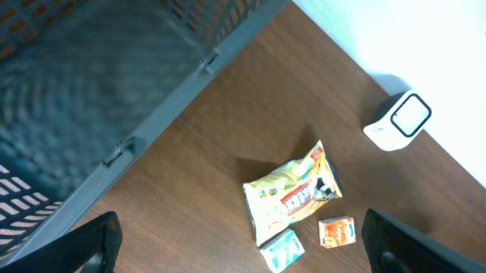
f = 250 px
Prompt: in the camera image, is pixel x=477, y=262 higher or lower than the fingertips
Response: Pixel x=477, y=262 is lower in the camera image.

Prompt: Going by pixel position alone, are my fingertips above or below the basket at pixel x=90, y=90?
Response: The fingertips appear below the basket at pixel x=90, y=90 in the image.

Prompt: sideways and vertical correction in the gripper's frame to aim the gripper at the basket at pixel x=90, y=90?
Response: You'd move 256 mm to the left and 38 mm down.

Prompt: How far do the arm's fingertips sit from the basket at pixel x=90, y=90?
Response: 420 mm away.

